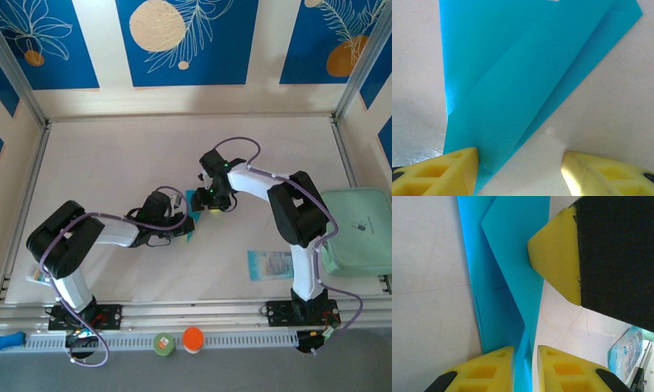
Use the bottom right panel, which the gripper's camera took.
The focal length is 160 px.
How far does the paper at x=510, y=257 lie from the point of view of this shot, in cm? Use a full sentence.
The paper at x=510, y=257 is at a depth of 8.5 cm.
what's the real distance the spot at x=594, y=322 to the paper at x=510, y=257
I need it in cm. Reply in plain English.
Straight-line distance, the spot at x=594, y=322 to the paper at x=510, y=257: 15.0 cm.
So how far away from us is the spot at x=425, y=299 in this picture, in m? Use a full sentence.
The spot at x=425, y=299 is at a depth of 0.065 m.
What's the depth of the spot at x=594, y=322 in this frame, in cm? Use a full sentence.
The spot at x=594, y=322 appears at a camera distance of 19.1 cm.
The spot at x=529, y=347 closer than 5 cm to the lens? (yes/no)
No
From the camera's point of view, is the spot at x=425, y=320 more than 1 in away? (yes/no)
Yes
